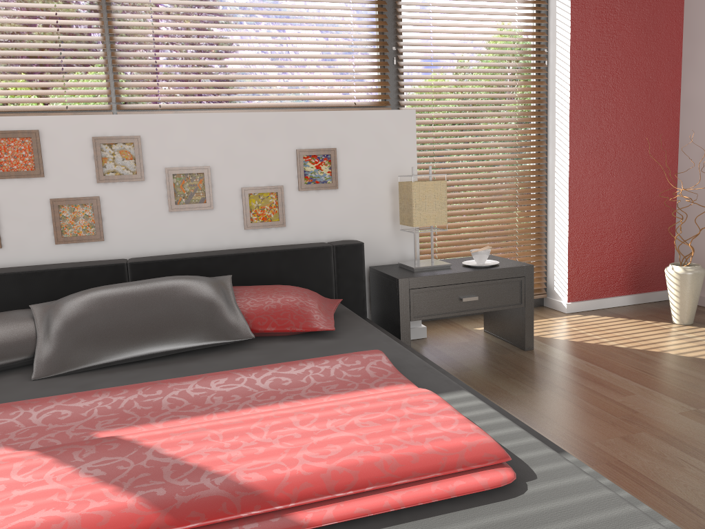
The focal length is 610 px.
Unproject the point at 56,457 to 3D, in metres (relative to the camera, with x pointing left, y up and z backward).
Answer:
(0.61, -0.40, -1.26)

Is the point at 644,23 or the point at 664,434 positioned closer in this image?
the point at 664,434

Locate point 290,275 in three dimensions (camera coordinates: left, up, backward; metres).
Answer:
(0.29, -0.05, -2.84)

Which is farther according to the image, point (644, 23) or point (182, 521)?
point (644, 23)

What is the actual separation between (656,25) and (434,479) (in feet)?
11.3

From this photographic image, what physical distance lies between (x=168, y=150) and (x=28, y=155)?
574 millimetres

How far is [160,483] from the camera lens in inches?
44.3

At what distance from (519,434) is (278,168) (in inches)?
75.6

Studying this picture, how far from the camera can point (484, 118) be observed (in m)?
3.61

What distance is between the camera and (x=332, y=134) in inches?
118

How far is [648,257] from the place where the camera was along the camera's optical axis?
150 inches

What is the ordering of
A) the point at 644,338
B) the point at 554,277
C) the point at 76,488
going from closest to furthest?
the point at 76,488 → the point at 644,338 → the point at 554,277

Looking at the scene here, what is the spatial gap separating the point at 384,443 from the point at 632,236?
305cm

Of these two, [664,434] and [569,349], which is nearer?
[664,434]

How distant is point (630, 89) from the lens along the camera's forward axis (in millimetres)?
3608

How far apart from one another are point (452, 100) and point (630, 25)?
3.69ft

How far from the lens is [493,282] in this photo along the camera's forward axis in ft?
9.44

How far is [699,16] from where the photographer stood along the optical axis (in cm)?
354

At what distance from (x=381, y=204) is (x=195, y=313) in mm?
1296

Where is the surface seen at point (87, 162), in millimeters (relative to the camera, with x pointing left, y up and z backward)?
(1166, 446, -2683)

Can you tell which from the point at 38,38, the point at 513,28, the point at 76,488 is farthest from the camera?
the point at 513,28

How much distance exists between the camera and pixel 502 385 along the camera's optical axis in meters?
2.54

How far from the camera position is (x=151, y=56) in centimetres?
295
